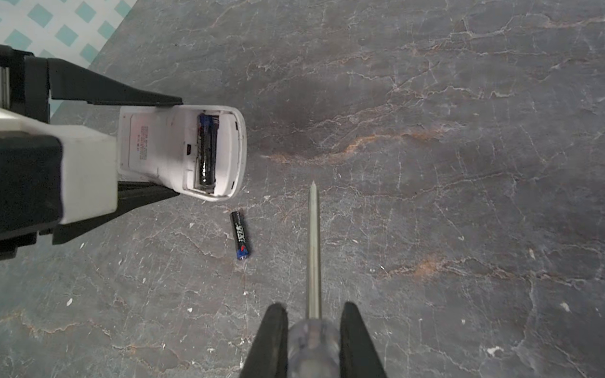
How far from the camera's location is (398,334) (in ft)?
0.75

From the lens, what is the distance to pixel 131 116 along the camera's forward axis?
255 mm

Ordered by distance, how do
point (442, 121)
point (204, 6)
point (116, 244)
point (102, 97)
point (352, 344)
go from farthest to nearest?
point (204, 6) > point (116, 244) > point (442, 121) > point (102, 97) > point (352, 344)

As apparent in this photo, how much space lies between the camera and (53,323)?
1.255 feet

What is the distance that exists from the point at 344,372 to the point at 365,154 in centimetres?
22.4

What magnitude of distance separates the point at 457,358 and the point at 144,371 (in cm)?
25.4

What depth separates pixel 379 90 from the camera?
0.983 feet

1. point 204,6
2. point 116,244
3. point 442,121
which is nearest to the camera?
point 442,121

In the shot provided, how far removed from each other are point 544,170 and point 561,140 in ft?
0.08

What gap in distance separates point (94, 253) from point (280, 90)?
277 millimetres

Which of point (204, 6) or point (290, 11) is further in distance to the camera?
point (204, 6)

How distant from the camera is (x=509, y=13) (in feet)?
0.87

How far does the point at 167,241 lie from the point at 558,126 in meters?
0.36

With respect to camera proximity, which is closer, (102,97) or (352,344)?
(352,344)

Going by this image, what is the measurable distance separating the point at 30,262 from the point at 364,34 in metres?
0.49

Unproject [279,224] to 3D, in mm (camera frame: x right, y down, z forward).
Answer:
(-21, 27, 298)

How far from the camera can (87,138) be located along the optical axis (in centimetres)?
12.5

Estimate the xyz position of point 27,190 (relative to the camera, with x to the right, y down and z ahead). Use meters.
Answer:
(-0.090, 0.000, 0.111)

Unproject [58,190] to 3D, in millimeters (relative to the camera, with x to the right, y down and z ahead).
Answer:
(-86, 0, 119)

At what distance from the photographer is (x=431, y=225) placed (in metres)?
0.24

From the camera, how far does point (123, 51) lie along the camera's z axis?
1.868ft

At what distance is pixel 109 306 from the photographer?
0.35 metres

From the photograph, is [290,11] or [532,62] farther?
[290,11]
